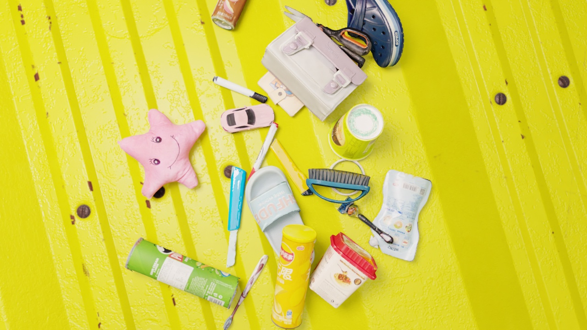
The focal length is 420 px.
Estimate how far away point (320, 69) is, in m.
0.880
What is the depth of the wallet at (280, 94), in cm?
96.7
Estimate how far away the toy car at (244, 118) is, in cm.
94.9
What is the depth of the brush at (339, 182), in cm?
92.7
